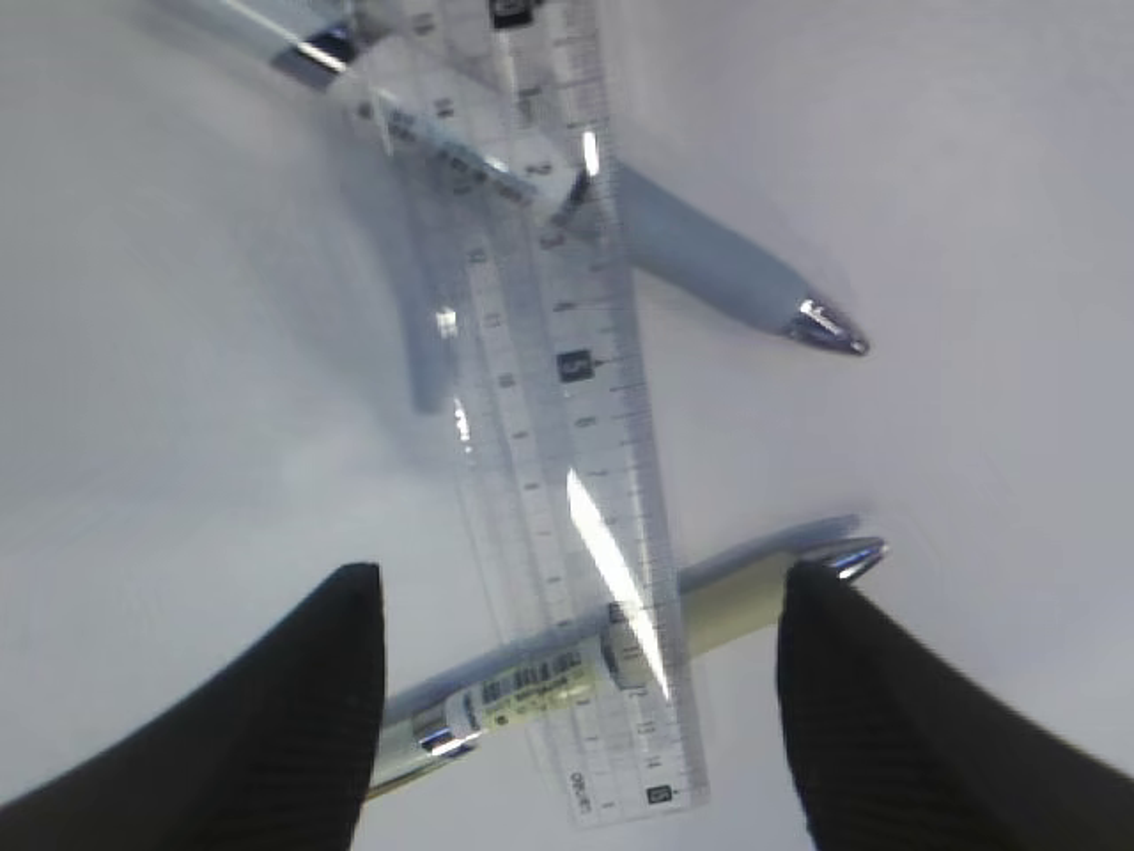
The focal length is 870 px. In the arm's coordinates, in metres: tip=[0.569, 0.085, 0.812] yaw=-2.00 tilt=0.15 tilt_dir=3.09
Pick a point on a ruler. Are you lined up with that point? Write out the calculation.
Ruler: at (482, 93)
Spot straight below the gripper: (573, 493)
Gap right in the image ~ -0.012 m
Gap up in the image ~ 0.066 m
Image right, in the arm's axes = (cos(yaw), sin(yaw)) = (cos(-2.00), sin(-2.00)) = (-0.416, -0.909)
Image up, in the arm's axes = (-sin(yaw), cos(yaw)) = (0.909, -0.416)
Move = gap right * image right + gap up * image up = -0.012 * (-0.416, -0.909) + 0.066 * (0.909, -0.416) = (0.065, -0.017) m
New position = tip + move = (0.569, 0.085) + (0.065, -0.017) = (0.634, 0.068) m
Length of the move = sqrt(0.065**2 + (-0.017)**2) = 0.067 m
Lined up (within 0.02 m)? 0.067 >= 0.02, so no
